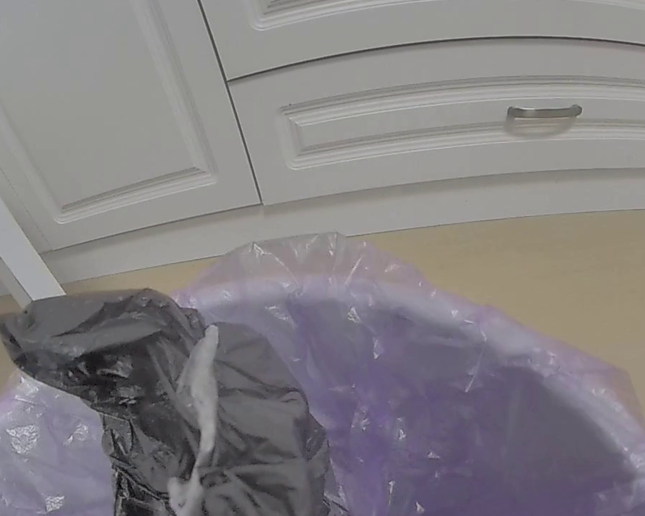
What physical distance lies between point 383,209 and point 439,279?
0.14 meters

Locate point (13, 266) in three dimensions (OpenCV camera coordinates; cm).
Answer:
(-22.6, -0.2, 21.6)

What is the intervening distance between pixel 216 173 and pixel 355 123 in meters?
0.20

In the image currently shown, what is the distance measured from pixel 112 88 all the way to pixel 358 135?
32.7cm

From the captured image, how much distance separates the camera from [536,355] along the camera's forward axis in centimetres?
9.8

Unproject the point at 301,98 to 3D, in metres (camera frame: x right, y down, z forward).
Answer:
(-0.020, -0.199, 0.459)

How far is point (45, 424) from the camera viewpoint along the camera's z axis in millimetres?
107

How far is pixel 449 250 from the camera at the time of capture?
0.54m

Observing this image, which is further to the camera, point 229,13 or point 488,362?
point 229,13

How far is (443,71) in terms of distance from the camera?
444 millimetres

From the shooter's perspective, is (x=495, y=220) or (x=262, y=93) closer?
(x=262, y=93)

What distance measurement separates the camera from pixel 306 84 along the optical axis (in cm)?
44.8

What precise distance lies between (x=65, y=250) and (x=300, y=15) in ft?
1.78

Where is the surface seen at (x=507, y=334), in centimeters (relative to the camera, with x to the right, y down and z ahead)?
(5.5, 2.0, 10.5)

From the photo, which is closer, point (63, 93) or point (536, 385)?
point (536, 385)

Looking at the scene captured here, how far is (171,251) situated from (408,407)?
55.1 centimetres

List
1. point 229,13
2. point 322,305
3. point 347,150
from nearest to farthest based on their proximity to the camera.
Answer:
point 322,305 → point 229,13 → point 347,150

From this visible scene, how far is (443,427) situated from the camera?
11.9 cm

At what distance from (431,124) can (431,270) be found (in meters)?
0.19

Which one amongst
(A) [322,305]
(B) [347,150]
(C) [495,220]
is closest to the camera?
(A) [322,305]

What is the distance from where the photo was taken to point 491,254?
1.698ft

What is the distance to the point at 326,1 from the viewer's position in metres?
0.39

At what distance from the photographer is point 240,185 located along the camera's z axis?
525mm
